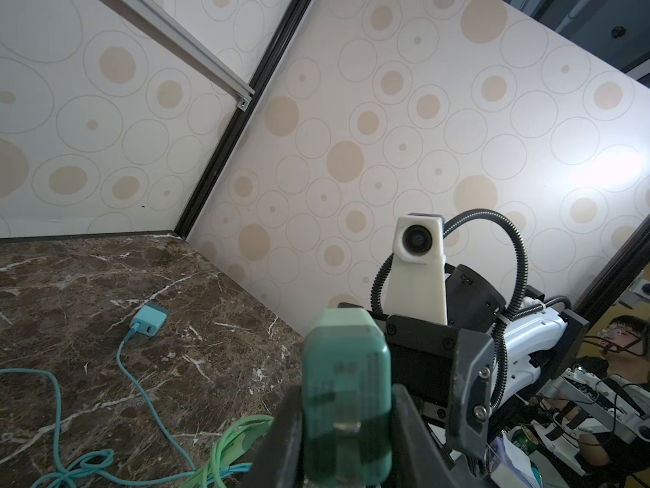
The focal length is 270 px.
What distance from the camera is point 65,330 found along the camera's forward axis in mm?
414

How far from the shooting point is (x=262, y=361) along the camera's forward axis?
0.58 m

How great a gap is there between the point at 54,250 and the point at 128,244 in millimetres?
137

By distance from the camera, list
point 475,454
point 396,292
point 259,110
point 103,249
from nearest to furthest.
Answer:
point 475,454, point 396,292, point 103,249, point 259,110

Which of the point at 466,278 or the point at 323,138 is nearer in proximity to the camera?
the point at 466,278

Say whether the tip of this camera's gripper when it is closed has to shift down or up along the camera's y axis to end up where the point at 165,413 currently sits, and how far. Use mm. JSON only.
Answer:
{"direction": "down", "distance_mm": 168}

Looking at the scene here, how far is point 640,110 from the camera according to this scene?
574 millimetres

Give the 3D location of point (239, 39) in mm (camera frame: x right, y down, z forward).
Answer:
(-200, -457, 668)

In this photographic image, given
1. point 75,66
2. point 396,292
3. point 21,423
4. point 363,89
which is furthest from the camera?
point 363,89

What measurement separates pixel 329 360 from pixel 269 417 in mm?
456

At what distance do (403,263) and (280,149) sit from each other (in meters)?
0.67

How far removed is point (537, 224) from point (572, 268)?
13.3 centimetres

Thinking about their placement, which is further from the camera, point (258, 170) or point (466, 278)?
point (258, 170)

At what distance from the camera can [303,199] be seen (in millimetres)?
794

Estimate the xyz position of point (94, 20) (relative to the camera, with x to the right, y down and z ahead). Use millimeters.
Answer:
(-353, -322, 446)

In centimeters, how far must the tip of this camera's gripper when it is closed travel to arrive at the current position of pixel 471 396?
10.1

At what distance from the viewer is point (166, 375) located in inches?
17.43

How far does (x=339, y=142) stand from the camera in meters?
0.76

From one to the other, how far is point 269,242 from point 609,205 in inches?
34.69

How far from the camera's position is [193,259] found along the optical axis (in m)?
0.76

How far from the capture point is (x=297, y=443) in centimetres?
7.4

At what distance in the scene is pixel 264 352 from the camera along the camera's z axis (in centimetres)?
60.8

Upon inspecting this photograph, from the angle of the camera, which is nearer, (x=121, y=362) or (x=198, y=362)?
(x=121, y=362)

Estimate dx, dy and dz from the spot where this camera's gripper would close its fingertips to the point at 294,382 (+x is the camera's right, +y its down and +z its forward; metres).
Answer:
(-0.068, 0.223, 0.490)

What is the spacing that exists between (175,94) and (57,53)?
202 millimetres

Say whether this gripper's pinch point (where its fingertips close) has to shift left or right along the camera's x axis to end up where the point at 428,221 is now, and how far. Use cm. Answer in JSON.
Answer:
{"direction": "right", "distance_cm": 7.1}

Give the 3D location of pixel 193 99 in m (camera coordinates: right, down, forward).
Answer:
(-0.304, -0.317, 0.666)
